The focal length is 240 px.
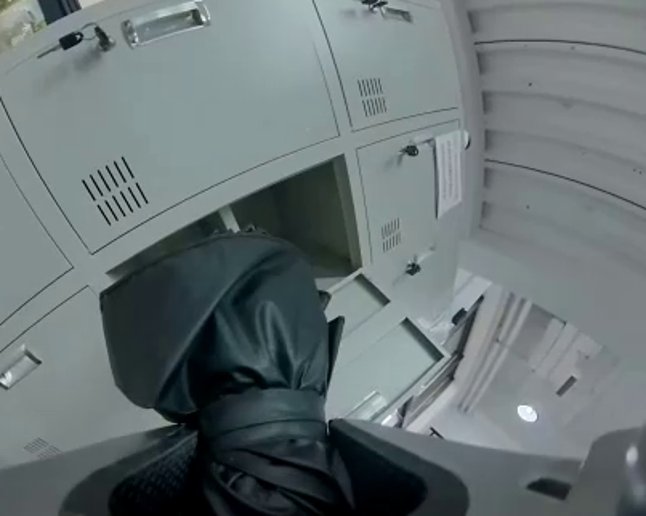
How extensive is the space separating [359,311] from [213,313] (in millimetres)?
438

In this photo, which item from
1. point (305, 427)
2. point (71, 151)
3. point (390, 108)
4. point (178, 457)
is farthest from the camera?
point (390, 108)

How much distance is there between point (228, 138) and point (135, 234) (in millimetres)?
179

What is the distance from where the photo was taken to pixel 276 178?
365 mm

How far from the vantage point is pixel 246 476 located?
2.58 inches

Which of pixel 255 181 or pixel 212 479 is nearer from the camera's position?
pixel 212 479

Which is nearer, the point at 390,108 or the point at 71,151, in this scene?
the point at 71,151

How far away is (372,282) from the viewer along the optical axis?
52.9 centimetres

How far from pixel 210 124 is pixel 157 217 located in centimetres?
14.1

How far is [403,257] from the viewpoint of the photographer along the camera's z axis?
2.120 ft

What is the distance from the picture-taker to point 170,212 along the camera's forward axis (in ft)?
0.919

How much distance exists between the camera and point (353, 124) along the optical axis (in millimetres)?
425

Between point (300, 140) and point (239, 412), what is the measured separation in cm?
38.2

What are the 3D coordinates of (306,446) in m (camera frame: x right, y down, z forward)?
(-0.003, 0.077, 0.082)

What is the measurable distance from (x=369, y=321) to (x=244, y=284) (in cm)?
41.1

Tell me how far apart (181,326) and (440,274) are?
34.59 inches

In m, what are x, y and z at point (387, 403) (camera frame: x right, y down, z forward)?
(0.122, 0.244, 0.378)

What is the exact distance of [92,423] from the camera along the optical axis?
244 millimetres

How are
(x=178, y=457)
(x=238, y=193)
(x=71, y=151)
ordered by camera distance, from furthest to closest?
1. (x=238, y=193)
2. (x=71, y=151)
3. (x=178, y=457)

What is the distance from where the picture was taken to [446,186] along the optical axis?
0.678 meters

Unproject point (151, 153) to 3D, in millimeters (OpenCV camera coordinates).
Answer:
(-200, -140, 246)

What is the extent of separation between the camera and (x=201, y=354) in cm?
8.1
